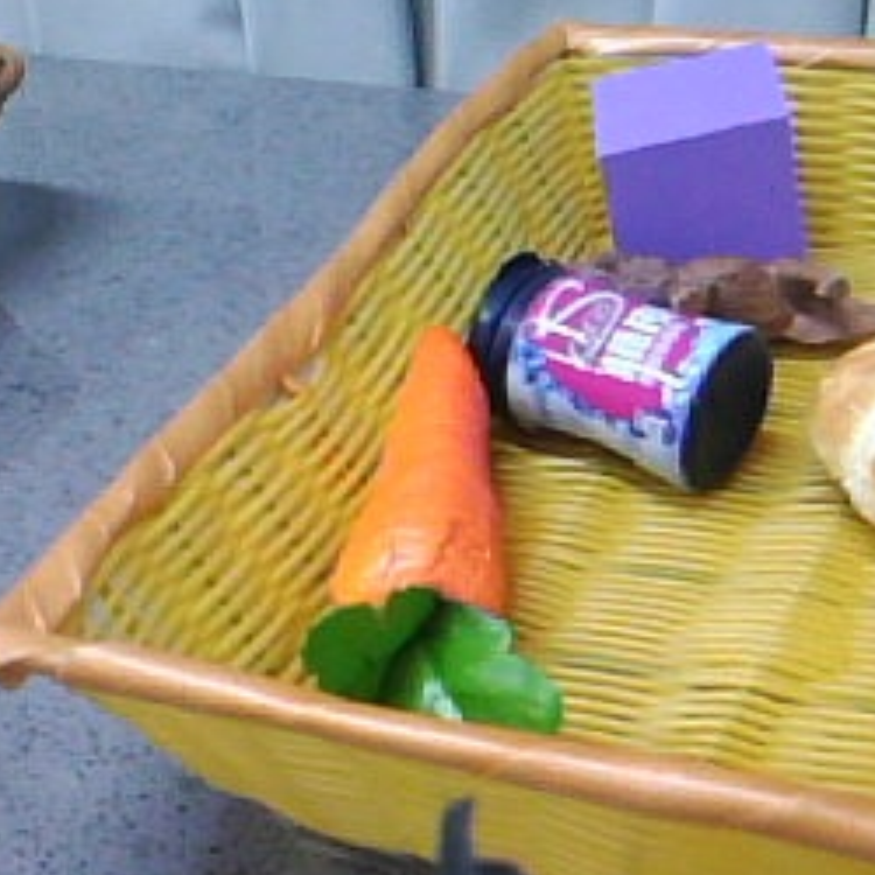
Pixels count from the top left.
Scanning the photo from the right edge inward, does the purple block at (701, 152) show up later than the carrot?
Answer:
no
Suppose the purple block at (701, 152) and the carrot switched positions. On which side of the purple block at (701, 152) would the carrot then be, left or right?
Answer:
right
